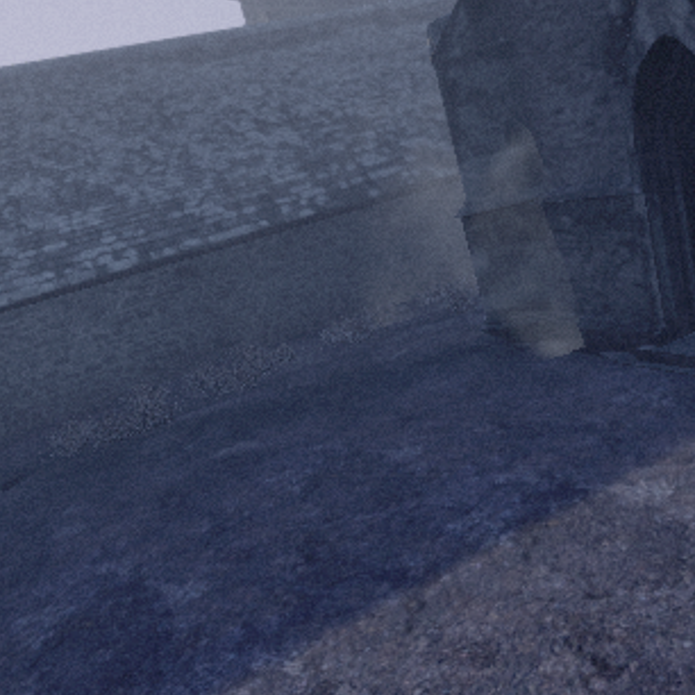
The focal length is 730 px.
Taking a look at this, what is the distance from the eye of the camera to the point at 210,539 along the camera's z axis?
8.53 meters

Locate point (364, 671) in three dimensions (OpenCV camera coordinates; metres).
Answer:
(0.13, 2.47, 5.49)

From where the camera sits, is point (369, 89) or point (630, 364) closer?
point (630, 364)

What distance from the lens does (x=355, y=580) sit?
6775mm

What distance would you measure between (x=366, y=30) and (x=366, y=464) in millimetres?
20267

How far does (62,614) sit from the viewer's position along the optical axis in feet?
25.4

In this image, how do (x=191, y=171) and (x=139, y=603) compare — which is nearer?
(x=139, y=603)

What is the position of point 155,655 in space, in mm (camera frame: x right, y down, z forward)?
(-1702, 2747, 6493)

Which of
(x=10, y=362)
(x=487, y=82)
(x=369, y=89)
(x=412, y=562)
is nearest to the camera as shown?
(x=412, y=562)

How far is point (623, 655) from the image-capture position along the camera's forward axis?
489 cm

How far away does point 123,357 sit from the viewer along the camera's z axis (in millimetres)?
17541

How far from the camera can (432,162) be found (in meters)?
20.6

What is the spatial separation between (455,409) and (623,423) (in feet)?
8.64

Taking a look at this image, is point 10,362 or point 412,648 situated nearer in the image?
point 412,648

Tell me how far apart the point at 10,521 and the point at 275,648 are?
264 inches

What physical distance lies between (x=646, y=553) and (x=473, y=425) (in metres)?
3.92

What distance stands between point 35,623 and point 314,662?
3.61 metres

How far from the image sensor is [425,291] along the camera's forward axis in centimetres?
1878

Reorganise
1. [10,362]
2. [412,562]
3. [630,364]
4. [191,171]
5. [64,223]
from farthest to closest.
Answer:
1. [191,171]
2. [64,223]
3. [10,362]
4. [630,364]
5. [412,562]

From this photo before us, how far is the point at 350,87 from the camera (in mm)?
22865

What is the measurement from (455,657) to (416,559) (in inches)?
59.6

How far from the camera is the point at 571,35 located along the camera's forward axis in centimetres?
1027

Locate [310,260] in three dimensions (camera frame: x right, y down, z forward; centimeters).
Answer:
(-96, -227, 1913)
